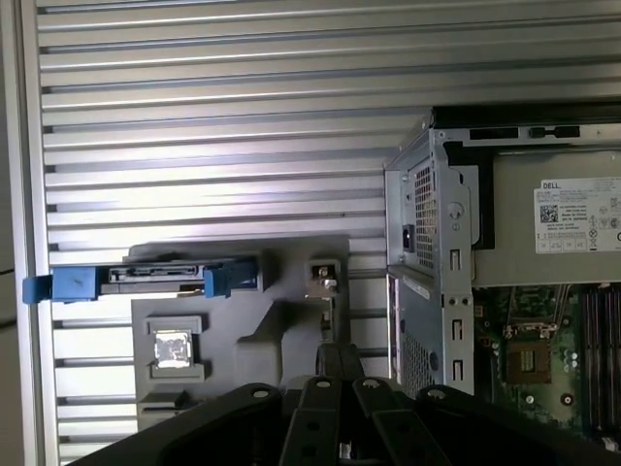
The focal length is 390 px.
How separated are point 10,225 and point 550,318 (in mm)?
561

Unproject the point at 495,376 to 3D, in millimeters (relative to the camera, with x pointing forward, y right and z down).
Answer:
(223, 108, 82)

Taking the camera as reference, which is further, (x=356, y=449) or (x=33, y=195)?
(x=33, y=195)

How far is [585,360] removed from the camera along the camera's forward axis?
35.6 centimetres

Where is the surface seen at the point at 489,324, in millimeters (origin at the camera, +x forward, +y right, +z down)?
(361, 169, 83)

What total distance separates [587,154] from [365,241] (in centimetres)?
19.7

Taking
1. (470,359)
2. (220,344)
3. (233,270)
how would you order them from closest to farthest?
(470,359) < (233,270) < (220,344)

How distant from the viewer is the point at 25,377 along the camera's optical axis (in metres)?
0.39

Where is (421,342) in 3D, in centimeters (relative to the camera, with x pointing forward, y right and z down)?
(25.3, 7.3, 7.0)

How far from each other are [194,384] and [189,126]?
25.6 centimetres

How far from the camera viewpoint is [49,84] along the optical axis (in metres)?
0.38

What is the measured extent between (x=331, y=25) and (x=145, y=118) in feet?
0.68

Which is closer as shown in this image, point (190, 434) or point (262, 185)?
point (190, 434)

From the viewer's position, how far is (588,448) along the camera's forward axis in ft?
0.28

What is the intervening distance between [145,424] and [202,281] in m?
0.25

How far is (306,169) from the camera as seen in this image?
37.7 centimetres

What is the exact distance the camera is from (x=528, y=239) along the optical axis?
219mm

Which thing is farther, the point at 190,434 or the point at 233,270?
the point at 233,270

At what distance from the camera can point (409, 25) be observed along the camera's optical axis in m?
0.37

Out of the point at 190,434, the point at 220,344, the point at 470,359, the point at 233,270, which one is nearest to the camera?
the point at 190,434

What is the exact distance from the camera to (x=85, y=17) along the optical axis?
0.38m

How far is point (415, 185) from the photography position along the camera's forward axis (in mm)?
308

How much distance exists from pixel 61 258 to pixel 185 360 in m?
0.17
